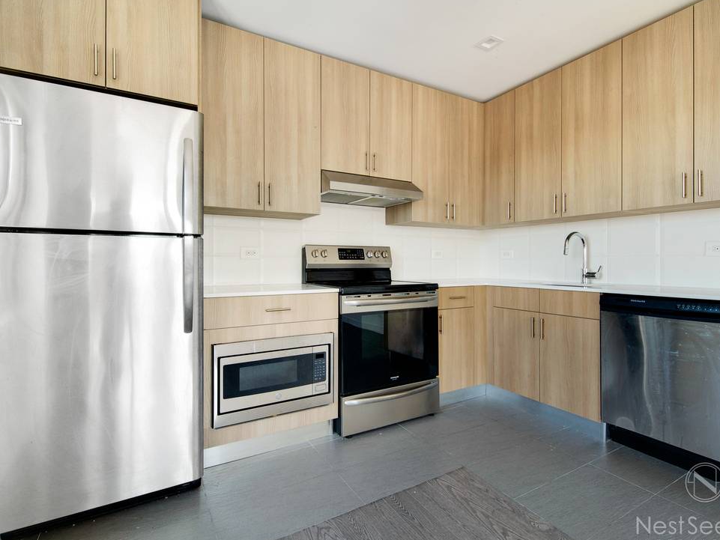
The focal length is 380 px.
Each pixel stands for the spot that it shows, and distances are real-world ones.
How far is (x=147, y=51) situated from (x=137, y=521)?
207 centimetres

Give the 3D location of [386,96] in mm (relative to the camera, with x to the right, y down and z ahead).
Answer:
(194, -1288, 2835)

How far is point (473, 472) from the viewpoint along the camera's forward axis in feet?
6.42

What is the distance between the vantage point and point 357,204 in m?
3.07

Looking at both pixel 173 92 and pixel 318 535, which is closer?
pixel 318 535

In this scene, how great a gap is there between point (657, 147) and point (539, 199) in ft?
2.58

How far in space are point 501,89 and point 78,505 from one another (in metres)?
3.73

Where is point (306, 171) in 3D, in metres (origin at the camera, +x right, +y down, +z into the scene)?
(-0.36, -0.65, 2.51)

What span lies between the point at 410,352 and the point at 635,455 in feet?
4.49

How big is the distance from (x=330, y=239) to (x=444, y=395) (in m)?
1.51

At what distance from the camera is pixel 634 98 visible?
93.3 inches

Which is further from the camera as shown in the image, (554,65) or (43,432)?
(554,65)

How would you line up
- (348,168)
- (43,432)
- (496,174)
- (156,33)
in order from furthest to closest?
(496,174), (348,168), (156,33), (43,432)

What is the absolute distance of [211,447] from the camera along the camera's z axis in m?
2.02

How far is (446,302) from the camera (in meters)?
2.89

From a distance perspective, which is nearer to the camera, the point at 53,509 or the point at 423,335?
the point at 53,509

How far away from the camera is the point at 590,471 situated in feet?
6.54

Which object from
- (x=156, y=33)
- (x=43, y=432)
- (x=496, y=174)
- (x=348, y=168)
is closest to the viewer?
(x=43, y=432)

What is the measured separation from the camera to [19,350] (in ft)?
4.61

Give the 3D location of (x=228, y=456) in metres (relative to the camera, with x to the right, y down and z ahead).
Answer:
(-0.73, 1.03, 2.08)

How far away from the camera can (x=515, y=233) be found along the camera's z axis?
351 centimetres

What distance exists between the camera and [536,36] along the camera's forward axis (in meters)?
2.40

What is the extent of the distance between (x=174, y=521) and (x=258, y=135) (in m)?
2.05
